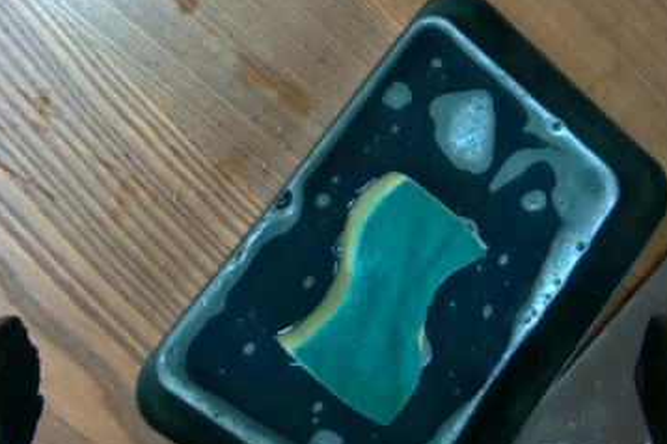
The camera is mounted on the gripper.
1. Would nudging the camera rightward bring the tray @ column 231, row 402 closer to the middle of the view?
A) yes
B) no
B)
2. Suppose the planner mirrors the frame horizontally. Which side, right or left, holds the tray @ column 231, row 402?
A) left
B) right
B)
